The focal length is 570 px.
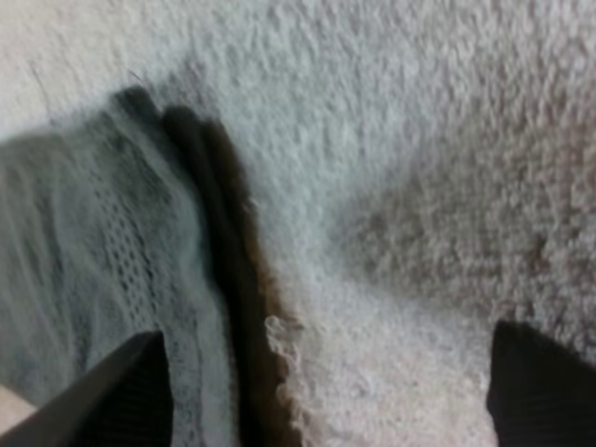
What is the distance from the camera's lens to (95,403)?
7.2 centimetres

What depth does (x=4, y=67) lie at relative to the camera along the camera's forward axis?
0.255 m

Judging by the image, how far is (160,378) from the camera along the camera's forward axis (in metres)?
0.090

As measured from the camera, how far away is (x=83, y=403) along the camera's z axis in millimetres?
73

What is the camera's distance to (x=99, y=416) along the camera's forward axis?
0.073 meters

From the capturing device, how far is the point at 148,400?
0.086 metres
